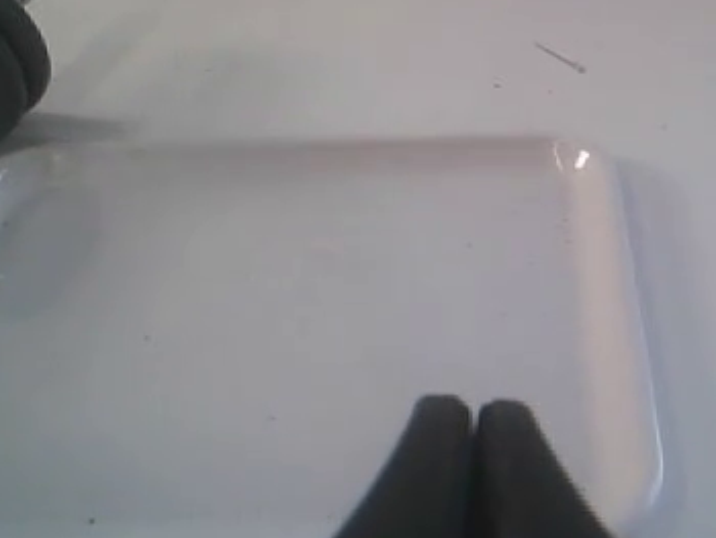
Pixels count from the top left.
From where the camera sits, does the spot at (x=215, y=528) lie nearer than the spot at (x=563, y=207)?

yes

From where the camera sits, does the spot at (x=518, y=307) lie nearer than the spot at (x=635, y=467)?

no

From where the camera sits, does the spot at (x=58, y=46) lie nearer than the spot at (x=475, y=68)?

no

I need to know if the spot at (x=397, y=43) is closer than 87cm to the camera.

yes

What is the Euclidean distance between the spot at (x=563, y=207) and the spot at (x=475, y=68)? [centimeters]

11.2cm

